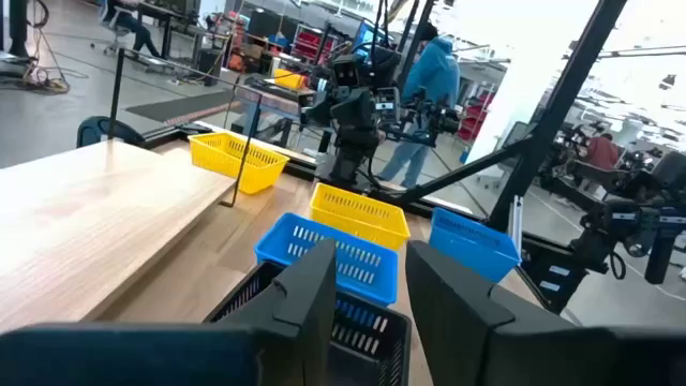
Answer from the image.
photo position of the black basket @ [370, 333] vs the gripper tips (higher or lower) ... lower
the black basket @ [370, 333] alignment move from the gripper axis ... 14 mm right and 193 mm down
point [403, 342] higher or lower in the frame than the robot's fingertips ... lower
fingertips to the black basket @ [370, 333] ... 266 mm
